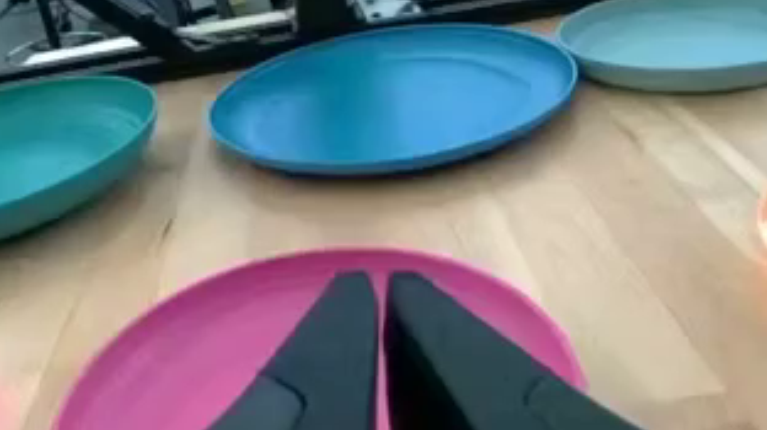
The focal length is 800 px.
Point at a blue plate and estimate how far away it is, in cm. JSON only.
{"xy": [384, 101], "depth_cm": 57.8}
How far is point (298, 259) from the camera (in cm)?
38.2
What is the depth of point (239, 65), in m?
0.73
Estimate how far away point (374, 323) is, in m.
0.09
